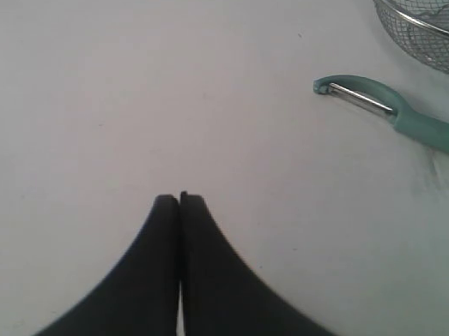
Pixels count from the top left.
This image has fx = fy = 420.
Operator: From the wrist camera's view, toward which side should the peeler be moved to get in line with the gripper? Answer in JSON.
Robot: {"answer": "left"}
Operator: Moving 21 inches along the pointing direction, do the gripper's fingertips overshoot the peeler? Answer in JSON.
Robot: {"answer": true}
